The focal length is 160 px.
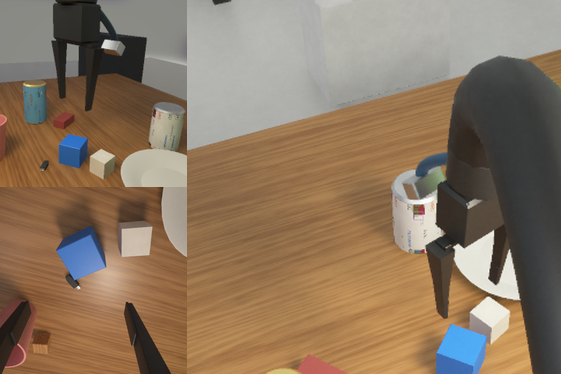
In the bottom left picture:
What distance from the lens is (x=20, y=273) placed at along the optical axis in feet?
0.884

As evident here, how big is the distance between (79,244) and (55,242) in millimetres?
66

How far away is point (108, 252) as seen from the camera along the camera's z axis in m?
0.248

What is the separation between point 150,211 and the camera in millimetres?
216

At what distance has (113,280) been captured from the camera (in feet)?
0.896

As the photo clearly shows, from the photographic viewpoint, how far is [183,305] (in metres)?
0.299

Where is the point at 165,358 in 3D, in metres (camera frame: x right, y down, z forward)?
(0.177, 0.192, 0.386)

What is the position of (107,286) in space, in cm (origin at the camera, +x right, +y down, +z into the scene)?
(2.5, 1.1, 28.0)

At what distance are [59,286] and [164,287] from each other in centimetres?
18.6

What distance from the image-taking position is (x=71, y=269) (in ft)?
0.688

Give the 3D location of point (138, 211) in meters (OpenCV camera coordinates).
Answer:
(0.061, -0.094, 0.216)

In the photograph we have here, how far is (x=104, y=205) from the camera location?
0.699ft

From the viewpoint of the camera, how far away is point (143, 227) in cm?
19.1

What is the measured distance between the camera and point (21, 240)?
0.240m

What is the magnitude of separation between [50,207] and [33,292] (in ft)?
0.495
